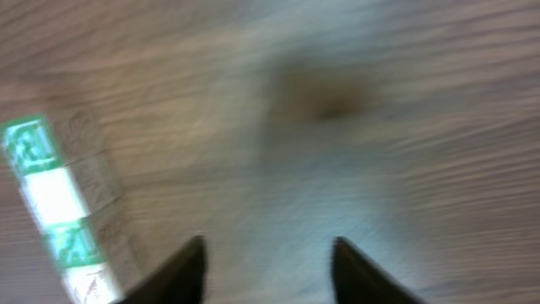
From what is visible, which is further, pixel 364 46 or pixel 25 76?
pixel 25 76

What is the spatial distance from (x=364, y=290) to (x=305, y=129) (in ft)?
0.298

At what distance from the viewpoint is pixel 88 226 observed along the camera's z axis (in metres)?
0.159

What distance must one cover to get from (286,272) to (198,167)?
0.285 feet

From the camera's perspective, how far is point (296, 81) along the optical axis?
141 mm

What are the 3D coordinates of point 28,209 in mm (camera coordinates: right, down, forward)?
(-173, 42, 196)

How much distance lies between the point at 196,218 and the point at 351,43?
13.5 cm

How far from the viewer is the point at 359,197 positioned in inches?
6.01

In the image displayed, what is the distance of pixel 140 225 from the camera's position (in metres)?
0.183

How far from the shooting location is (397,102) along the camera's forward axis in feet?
0.445

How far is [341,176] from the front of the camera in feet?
0.495

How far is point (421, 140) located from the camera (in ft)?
0.456

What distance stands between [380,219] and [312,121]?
0.068 m

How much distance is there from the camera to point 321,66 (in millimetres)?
137

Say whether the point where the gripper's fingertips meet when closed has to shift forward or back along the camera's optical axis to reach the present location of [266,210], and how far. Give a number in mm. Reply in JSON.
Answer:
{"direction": "forward", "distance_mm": 70}

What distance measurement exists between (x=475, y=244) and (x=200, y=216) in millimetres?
159

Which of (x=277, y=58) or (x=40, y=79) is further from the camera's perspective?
(x=40, y=79)

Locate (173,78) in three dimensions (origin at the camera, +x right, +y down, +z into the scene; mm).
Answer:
(-52, -40, 151)

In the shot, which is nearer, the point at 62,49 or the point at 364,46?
the point at 364,46

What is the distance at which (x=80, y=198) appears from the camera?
0.506ft

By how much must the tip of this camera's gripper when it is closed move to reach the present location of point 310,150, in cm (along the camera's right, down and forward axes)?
(2.4, -3.5, 5.5)

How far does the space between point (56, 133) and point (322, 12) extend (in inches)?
6.01

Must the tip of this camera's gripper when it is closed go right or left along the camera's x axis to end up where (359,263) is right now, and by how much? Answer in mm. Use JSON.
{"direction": "right", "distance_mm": 25}

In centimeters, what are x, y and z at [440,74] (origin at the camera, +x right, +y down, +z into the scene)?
(8.2, -3.6, 12.9)

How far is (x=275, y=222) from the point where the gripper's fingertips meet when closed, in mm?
72
